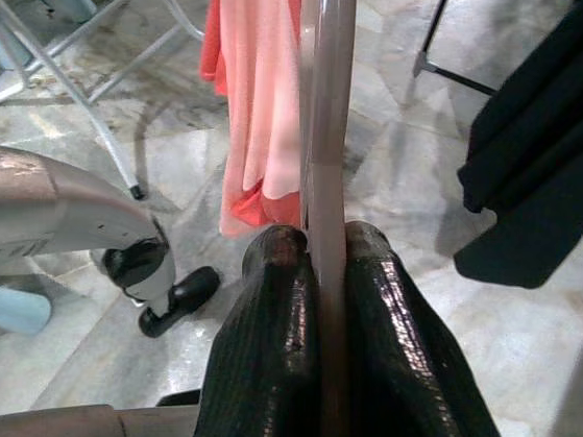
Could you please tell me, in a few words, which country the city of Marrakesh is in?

It is in Morocco.

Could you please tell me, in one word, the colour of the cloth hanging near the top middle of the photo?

Pink

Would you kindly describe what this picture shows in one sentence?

The picture looks down past a gripper and a metal bar at hanging cloths, thin rack legs and a pale, marble-like floor.

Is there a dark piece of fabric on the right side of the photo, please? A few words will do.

Yes, there is.

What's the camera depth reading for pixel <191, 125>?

1.030 meters

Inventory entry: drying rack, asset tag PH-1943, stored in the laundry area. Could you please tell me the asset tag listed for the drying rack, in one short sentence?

The asset tag is PH-1943.

